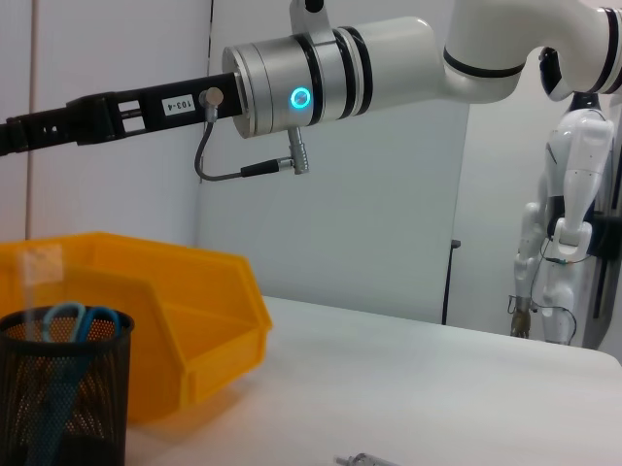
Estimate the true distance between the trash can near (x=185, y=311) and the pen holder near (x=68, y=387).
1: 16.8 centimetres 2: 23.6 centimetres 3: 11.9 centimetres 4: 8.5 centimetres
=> 2
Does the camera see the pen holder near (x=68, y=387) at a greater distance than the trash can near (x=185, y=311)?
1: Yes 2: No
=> 2
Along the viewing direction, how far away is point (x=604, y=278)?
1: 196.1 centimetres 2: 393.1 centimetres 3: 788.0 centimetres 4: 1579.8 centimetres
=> 1
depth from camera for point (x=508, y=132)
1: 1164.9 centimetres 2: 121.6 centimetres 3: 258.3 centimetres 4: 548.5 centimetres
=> 3
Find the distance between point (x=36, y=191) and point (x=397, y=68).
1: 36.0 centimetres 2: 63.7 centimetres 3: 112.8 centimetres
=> 1
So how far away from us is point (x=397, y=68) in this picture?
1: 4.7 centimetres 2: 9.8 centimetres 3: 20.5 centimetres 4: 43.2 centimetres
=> 4
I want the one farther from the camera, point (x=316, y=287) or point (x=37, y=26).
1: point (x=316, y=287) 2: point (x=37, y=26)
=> 1
